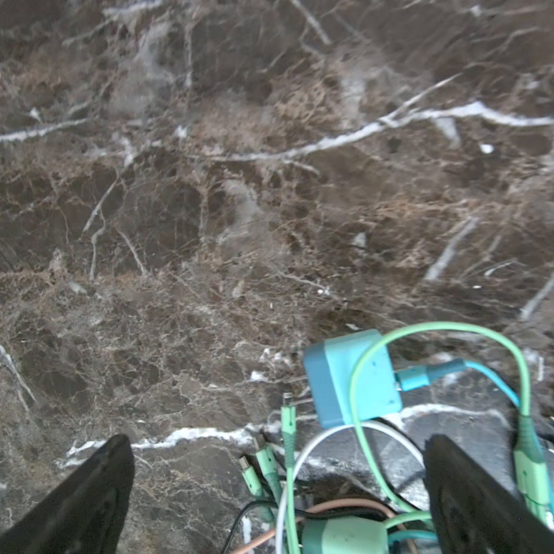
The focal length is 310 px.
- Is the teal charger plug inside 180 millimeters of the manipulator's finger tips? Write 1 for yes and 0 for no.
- 1
